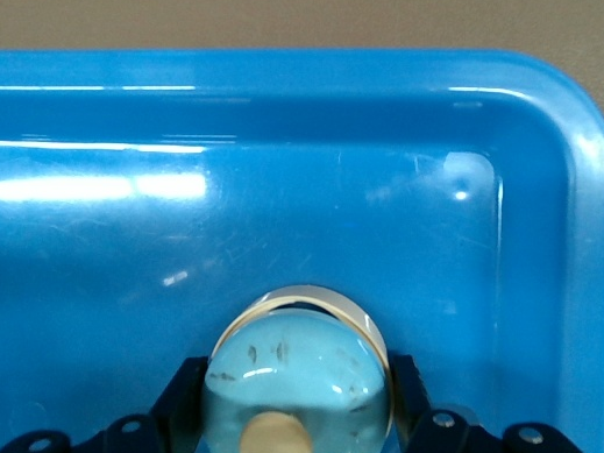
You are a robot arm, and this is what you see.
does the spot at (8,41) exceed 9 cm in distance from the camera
yes
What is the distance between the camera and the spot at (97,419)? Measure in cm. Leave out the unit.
17.6
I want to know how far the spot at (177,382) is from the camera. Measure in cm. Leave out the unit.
14.0
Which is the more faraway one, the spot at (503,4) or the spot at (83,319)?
spot at (83,319)
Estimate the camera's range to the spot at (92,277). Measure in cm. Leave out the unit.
17.3
